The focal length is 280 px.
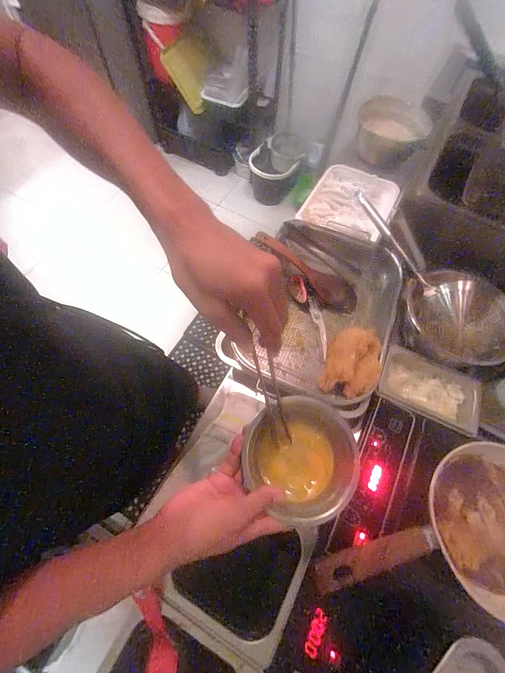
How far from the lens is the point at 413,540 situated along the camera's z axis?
0.383 metres

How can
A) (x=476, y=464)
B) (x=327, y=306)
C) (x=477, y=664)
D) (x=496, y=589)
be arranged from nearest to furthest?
(x=477, y=664)
(x=496, y=589)
(x=476, y=464)
(x=327, y=306)

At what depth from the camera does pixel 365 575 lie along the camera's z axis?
37.9 centimetres

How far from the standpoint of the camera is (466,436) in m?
0.482

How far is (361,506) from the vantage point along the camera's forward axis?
1.388ft

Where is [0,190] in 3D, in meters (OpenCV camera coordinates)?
(-0.286, -0.166, 0.322)

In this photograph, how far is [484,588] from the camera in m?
0.359

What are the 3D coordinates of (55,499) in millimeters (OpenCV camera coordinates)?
(-201, 167, 290)

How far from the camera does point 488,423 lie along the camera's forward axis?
479 mm

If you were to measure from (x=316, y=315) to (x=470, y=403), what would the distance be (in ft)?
1.043

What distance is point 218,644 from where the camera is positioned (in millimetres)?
345

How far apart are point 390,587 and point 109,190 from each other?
603 mm

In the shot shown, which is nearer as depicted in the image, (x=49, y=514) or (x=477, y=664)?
(x=49, y=514)

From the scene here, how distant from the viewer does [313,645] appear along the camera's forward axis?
0.351 metres

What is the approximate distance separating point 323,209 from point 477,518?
0.684 metres

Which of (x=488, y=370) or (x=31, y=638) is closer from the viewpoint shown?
(x=31, y=638)

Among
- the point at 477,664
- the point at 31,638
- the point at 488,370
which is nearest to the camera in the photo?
the point at 31,638

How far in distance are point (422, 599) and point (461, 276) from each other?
49.2 cm

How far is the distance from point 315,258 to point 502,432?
1.558 ft

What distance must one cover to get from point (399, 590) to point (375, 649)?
0.069 m

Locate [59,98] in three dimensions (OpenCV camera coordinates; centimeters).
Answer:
(-17.4, -21.4, 25.5)

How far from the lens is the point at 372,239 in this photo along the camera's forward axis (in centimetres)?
63.3

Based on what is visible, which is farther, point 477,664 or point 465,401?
point 465,401
